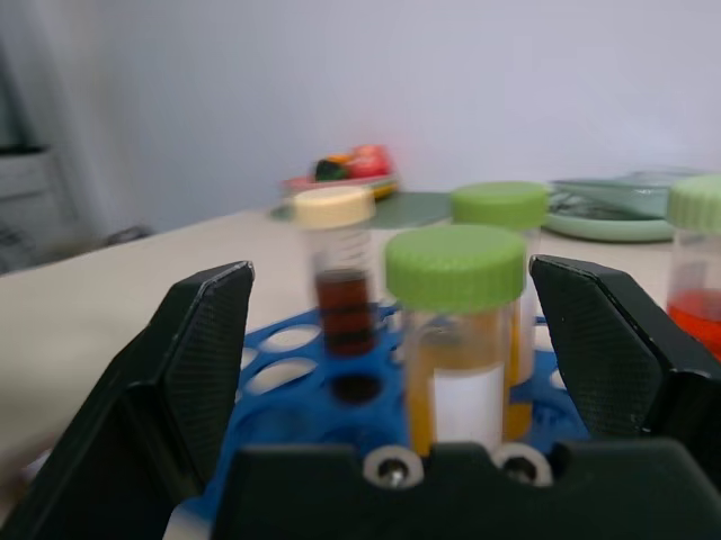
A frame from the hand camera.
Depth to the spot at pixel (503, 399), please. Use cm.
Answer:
It's roughly 12.0 centimeters from the lens.
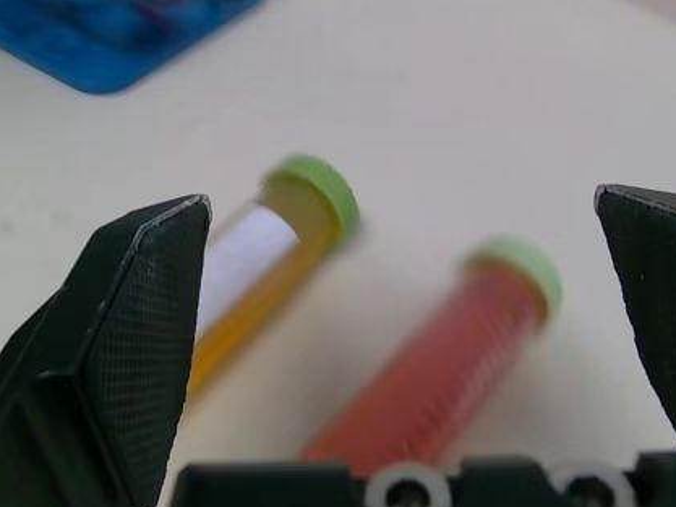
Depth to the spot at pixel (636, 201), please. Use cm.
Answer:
It's roughly 8.9 centimeters from the lens.
